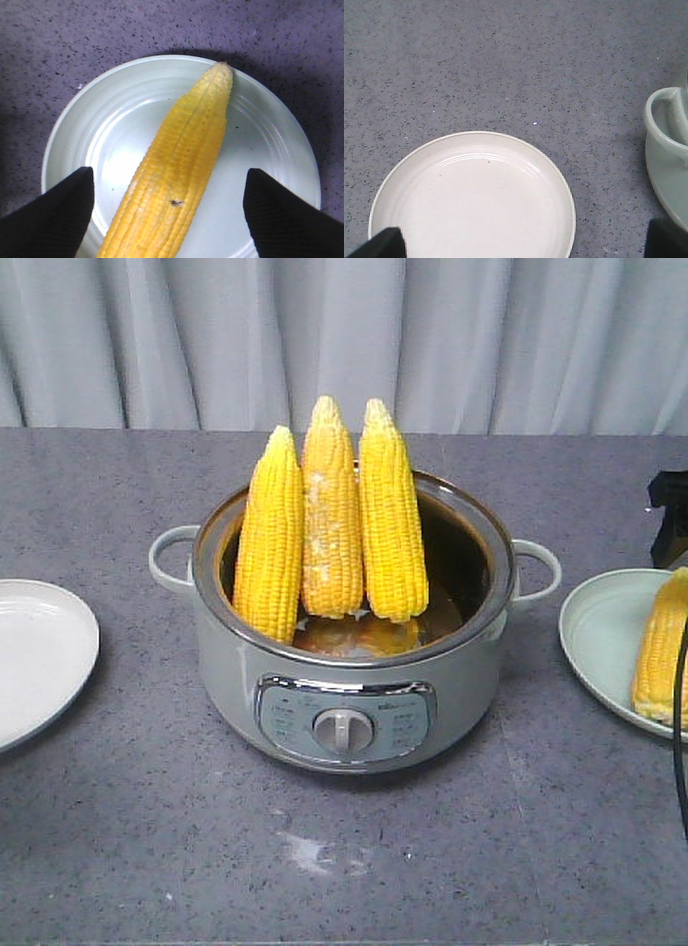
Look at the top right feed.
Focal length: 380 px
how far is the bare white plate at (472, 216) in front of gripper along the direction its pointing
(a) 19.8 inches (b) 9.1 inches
b
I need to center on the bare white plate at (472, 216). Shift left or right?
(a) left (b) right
a
